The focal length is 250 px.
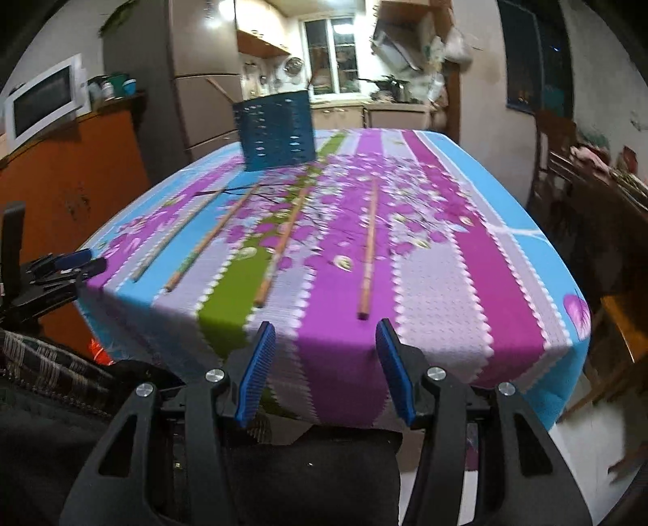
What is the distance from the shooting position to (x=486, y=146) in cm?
124.5

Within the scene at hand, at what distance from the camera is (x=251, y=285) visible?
18.7cm

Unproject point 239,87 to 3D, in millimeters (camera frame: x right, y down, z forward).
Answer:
(-506, -1061, 1117)

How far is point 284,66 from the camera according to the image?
8.686 feet

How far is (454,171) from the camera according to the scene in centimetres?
35.4

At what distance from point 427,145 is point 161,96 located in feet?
3.64

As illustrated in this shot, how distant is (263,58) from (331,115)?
1.36 meters

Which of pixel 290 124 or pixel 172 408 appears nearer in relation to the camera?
pixel 172 408

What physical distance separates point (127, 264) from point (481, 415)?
1.171 feet

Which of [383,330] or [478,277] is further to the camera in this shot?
[478,277]

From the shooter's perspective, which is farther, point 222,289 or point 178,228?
point 178,228

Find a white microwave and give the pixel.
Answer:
(44,101)

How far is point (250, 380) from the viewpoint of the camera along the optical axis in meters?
0.08

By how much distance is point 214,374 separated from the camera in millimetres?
76

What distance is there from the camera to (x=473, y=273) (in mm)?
171

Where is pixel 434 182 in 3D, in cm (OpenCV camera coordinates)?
(15.6, -12.2, 31.7)

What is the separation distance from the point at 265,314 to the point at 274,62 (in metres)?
3.89

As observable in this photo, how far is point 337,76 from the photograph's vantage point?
2807 mm
